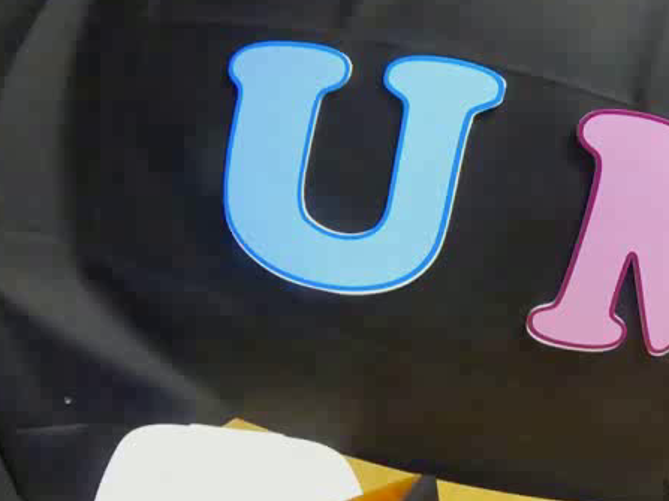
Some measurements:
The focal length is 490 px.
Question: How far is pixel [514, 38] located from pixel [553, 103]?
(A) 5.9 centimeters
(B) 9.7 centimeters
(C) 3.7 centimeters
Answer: B

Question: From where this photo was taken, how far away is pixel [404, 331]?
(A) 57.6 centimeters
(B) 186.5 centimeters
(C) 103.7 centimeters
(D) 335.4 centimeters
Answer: A

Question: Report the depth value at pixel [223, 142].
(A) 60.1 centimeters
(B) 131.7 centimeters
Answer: A

